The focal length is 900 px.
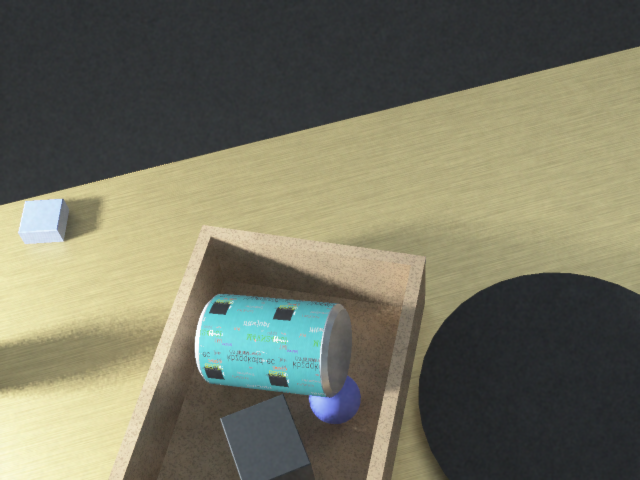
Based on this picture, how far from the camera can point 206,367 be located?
708mm

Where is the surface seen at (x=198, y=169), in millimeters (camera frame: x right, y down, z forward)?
(-127, -74, 936)

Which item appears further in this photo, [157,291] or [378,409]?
[157,291]

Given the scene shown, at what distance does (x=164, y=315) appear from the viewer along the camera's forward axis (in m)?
0.837

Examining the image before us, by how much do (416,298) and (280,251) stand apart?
12.9cm

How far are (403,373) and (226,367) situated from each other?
0.139m

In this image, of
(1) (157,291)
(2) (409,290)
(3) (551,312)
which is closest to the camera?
(2) (409,290)

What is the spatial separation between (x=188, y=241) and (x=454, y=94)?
0.327 meters

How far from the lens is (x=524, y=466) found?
72.1cm

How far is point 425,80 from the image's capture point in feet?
6.153

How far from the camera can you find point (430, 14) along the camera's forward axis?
6.529ft

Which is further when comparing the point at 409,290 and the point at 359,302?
the point at 359,302

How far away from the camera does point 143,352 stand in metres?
0.816

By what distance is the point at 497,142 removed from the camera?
0.922 m

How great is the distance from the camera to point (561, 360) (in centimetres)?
77.1

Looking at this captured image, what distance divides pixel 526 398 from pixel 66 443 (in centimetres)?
39.4

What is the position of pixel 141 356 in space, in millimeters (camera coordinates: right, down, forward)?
(-162, 106, 814)
